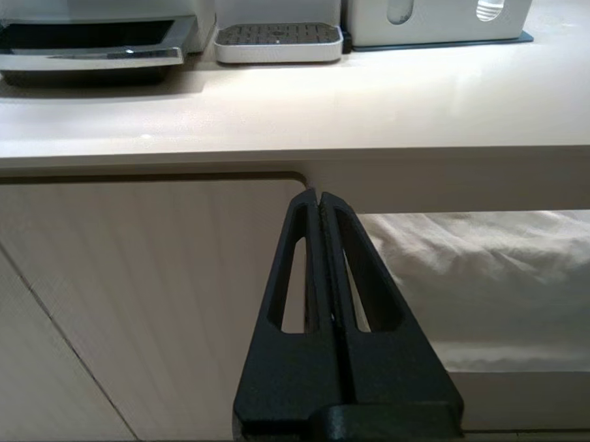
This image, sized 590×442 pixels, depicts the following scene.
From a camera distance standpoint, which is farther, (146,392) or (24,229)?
(146,392)

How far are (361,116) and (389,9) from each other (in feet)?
0.746

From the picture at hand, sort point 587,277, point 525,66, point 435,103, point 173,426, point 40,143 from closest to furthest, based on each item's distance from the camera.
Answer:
point 40,143 → point 435,103 → point 525,66 → point 587,277 → point 173,426

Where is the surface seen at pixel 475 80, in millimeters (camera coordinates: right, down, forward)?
(245, -192, 582)

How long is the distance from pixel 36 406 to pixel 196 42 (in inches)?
33.38

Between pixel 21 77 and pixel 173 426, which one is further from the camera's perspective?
pixel 173 426

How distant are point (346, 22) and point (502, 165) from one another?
0.349 meters

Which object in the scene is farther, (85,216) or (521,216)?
(521,216)

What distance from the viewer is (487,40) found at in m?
0.679

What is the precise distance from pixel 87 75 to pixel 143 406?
694mm

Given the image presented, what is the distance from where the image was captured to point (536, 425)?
3.465 ft

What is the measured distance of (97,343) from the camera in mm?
719

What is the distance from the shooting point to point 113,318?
0.665 m

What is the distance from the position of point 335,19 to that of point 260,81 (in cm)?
17.7

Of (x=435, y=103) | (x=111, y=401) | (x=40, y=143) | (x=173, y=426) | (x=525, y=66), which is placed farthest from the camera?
(x=173, y=426)

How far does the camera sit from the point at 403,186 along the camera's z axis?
0.502m

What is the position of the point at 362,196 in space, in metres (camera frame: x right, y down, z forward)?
(0.081, -0.030, 0.515)

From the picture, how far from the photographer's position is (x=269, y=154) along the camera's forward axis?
0.462m

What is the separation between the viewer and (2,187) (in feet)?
1.555

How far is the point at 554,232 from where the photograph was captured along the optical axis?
804 millimetres

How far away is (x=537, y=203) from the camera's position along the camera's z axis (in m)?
0.524

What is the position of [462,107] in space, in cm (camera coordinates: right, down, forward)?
(20.6, -14.0, 52.8)

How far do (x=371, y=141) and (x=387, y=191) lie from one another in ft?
0.225
